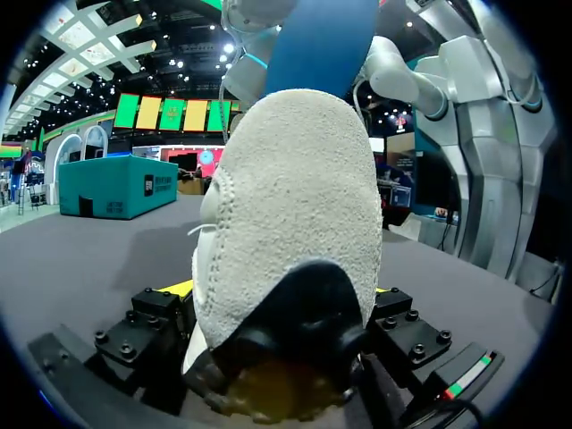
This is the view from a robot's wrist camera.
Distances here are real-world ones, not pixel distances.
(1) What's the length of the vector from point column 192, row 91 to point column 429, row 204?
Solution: 19.3 feet
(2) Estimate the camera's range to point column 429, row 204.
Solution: 3.2 feet
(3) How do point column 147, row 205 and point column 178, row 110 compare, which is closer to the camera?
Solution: point column 147, row 205
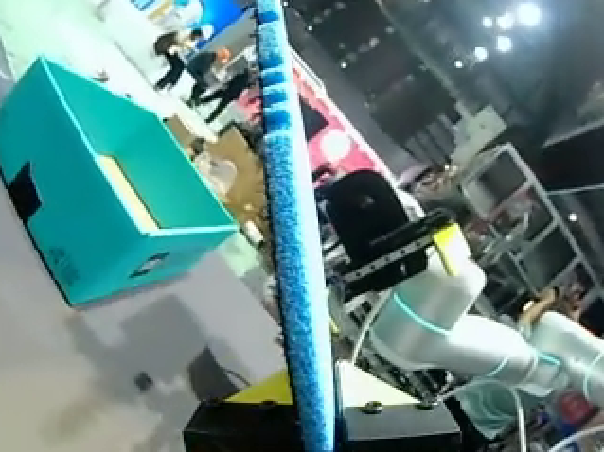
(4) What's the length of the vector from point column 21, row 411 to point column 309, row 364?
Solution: 1.1 feet
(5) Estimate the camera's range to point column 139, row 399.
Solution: 1.3 feet
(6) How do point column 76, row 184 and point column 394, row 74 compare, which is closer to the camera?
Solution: point column 76, row 184
